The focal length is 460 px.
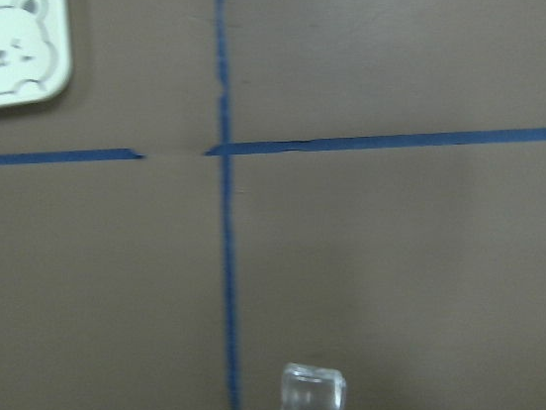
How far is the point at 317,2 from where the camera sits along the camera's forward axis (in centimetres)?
38.6

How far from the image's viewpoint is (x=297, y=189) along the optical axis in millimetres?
381

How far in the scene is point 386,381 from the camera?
1.198 ft

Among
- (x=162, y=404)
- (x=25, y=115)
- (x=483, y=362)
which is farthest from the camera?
(x=25, y=115)

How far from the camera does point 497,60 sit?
0.36 m

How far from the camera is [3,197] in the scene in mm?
419

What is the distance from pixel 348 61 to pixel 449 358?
0.825 feet

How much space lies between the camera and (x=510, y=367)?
1.155 ft

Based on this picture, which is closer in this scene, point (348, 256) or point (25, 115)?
point (348, 256)

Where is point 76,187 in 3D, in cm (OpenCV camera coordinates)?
(-17.7, -1.6, 40.9)

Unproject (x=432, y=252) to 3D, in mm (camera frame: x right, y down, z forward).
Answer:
(127, 37, 364)

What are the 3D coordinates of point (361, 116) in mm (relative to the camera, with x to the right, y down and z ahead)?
(73, -73, 376)

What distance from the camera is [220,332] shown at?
0.39m

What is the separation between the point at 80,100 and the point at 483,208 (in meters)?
0.36

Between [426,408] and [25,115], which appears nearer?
[426,408]

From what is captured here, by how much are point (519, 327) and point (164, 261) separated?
0.29 m

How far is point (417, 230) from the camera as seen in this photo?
0.37m

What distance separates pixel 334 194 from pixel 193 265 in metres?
0.14

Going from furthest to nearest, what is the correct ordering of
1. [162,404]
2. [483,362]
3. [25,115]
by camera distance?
[25,115], [162,404], [483,362]

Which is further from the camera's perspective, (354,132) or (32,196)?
(32,196)

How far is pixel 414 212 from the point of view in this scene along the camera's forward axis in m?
0.37

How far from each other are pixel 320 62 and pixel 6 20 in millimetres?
300

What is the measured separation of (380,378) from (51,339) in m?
0.29
